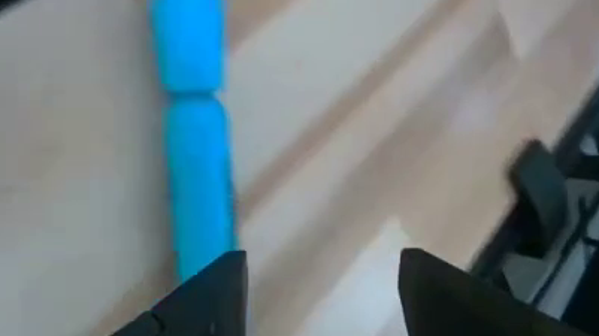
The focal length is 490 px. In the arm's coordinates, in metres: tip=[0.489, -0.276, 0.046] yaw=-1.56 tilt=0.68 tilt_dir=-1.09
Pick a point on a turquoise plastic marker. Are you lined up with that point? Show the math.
Turquoise plastic marker: pixel (188, 6)
Where the gripper would land, going straight down: (226, 245)
Gap right in the picture: about -0.019 m
Gap up in the picture: about 0.064 m
Picture right, in the arm's axes = (cos(yaw), sin(yaw)) = (cos(-1.56), sin(-1.56)) = (0.011, -1.000)
Picture up, in the arm's axes = (-sin(yaw), cos(yaw)) = (1.000, 0.011)
Move = gap right * picture right + gap up * picture up = -0.019 * (0.011, -1.000) + 0.064 * (1.000, 0.011) = (0.064, 0.020) m
New position = tip + move = (0.489, -0.276) + (0.064, 0.020) = (0.553, -0.256) m
Length of the move = sqrt(0.064^2 + 0.020^2) = 0.067 m
Lined up (within 0.02 m)? 0.067 >= 0.02, so no
